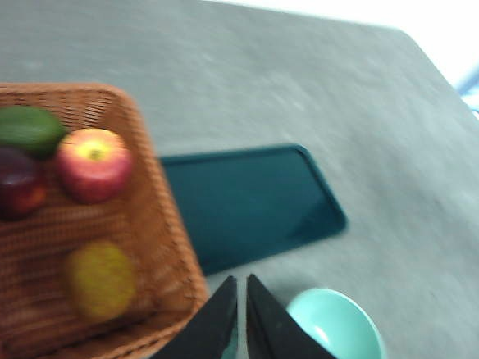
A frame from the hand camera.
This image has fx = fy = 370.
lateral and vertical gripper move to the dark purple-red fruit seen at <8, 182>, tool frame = Left 20 centimeters, down 3 centimeters
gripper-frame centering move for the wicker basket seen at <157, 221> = Left 9 centimeters, down 8 centimeters
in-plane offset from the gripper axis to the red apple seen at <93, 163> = Left 14 centimeters, down 2 centimeters
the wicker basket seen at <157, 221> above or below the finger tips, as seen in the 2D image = Above
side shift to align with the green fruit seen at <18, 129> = Left 21 centimeters
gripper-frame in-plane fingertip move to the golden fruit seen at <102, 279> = Left 12 centimeters, down 11 centimeters
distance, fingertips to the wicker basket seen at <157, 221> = 26 centimeters
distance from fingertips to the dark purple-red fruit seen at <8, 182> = 28 centimeters
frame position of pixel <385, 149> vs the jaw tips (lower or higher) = Higher
